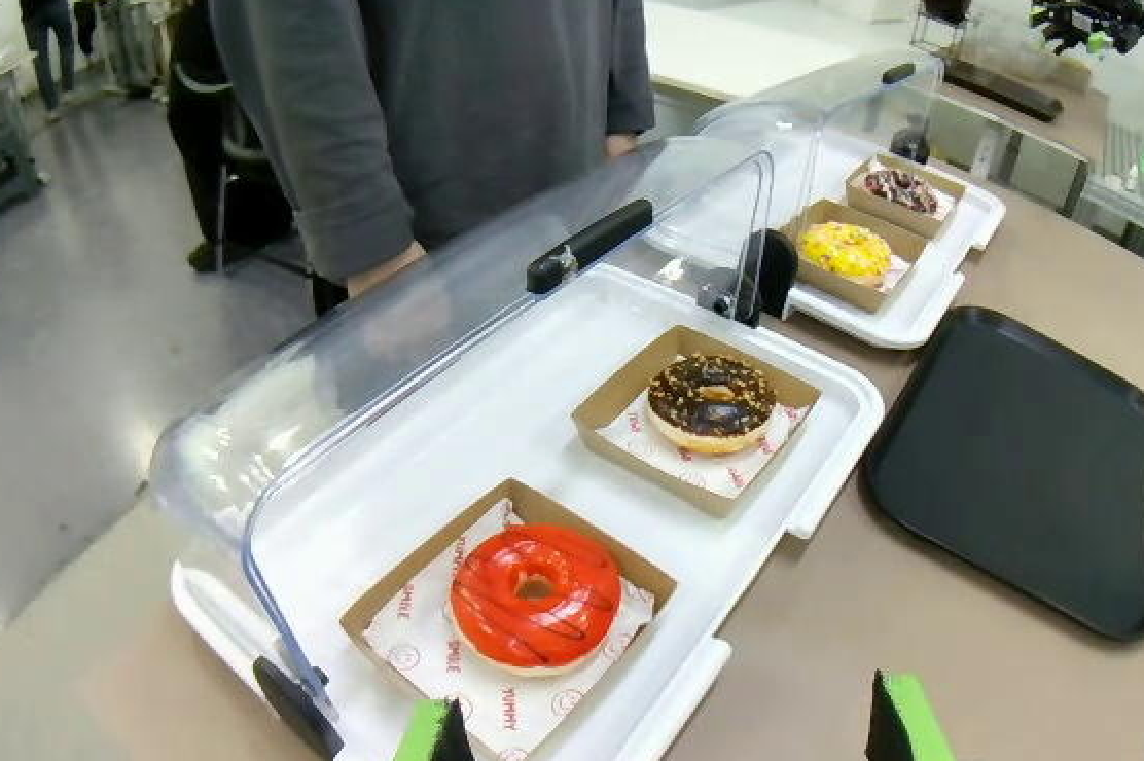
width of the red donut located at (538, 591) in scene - 90 millimetres
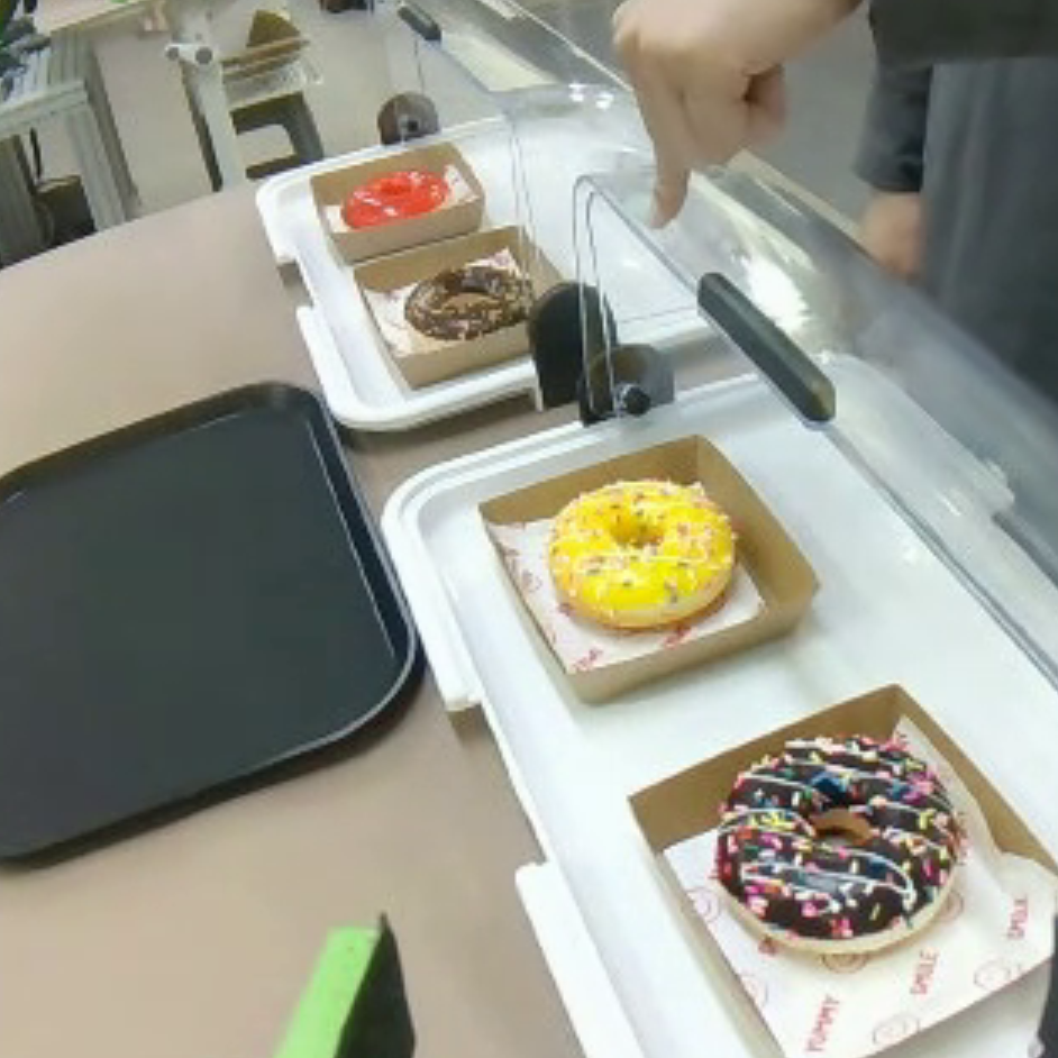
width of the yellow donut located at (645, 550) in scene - 88 millimetres
